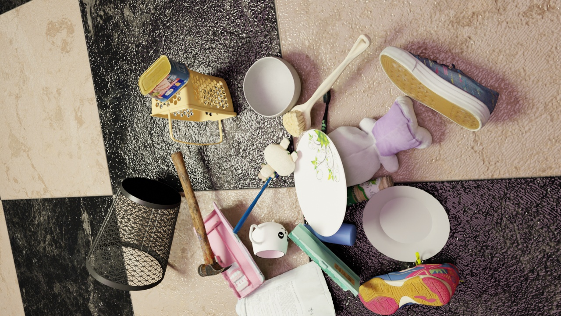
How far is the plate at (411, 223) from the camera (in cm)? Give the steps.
Opposite edges: (362, 224), (450, 225)
Actual span parallel to the image plane ≈ 18.3 cm
Apparent span = √((450 − 362)² + (225 − 224)²) = 88 px
Focal length ≈ 400 px
Depth = focal length × actual span / apparent span = 400 × 18.3 / 88 = 83.2 cm
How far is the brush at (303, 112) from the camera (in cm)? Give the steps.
Opposite edges: (370, 42), (286, 130)
Actual span parallel to the image plane ≈ 25.5 cm
Apparent span = √((370 − 286)² + (130 − 42)²) = 122 px
Depth = focal length × actual span / apparent span = 400 × 25.5 / 122 = 83.6 cm
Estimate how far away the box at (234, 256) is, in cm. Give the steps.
Opposite edges: (204, 217), (254, 290)
Actual span parallel to the image plane ≈ 22.8 cm
Apparent span = √((254 − 204)² + (290 − 217)²) = 88 px
Depth = focal length × actual span / apparent span = 400 × 22.8 / 88 = 103.6 cm
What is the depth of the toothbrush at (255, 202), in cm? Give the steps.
Opposite edges: (276, 173), (233, 232)
Actual span parallel to the image plane ≈ 17.7 cm
Apparent span = √((276 − 233)² + (232 − 173)²) = 73 px
Depth = focal length × actual span / apparent span = 400 × 17.7 / 73 = 97.0 cm
